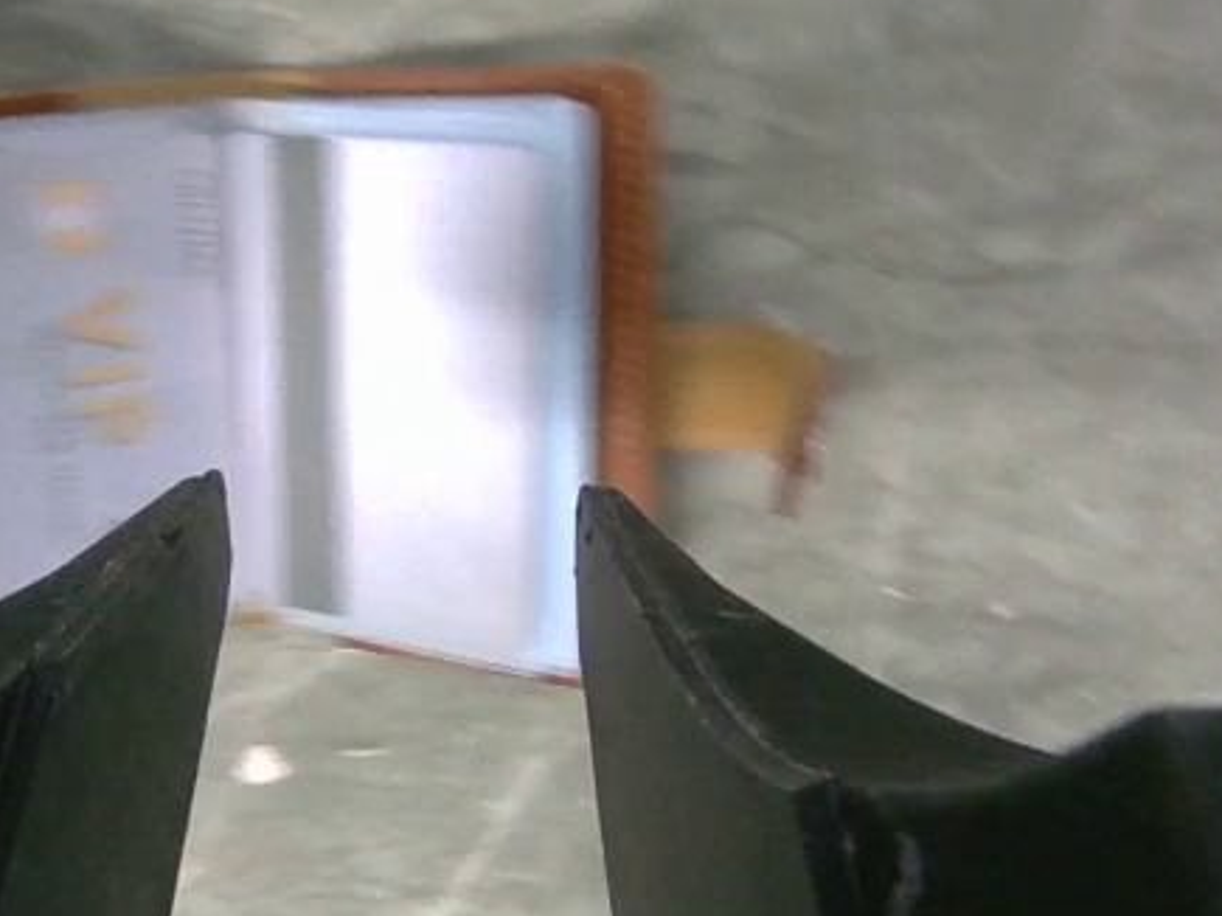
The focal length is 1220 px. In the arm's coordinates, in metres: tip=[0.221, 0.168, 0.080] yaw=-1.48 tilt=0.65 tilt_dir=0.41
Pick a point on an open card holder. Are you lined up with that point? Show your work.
Open card holder: at (467, 332)
Where the gripper would land if it went straight down: (500, 368)
Offset right in the image ≈ -0.006 m
Offset up in the image ≈ 0.006 m
Image right, in the arm's axes = (cos(yaw), sin(yaw)) = (cos(-1.48), sin(-1.48)) = (0.091, -0.996)
Image up, in the arm's axes = (-sin(yaw), cos(yaw)) = (0.996, 0.091)
Move = offset right · image right + offset up · image up = -0.006 · (0.091, -0.996) + 0.006 · (0.996, 0.091) = (0.005, 0.007) m
New position = tip + move = (0.221, 0.168) + (0.005, 0.007) = (0.226, 0.175) m
Length of the move = √(0.005² + 0.007²) = 0.009 m
Lined up (within 0.02 m)? 0.009 < 0.02, so yes
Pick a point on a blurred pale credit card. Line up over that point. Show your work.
Blurred pale credit card: at (18, 361)
Where the gripper would land if it went straight down: (500, 368)
Offset right in the image ≈ -0.073 m
Offset up in the image ≈ 0.005 m
Image right, in the arm's axes = (cos(yaw), sin(yaw)) = (cos(-1.48), sin(-1.48)) = (0.091, -0.996)
Image up, in the arm's axes = (-sin(yaw), cos(yaw)) = (0.996, 0.091)
Move = offset right · image right + offset up · image up = -0.073 · (0.091, -0.996) + 0.005 · (0.996, 0.091) = (-0.002, 0.073) m
New position = tip + move = (0.221, 0.168) + (-0.002, 0.073) = (0.219, 0.241) m
Length of the move = √((-0.002)² + 0.073²) = 0.073 m
Lined up to begin with (within 0.02 m)? 0.073 ≥ 0.02, so no
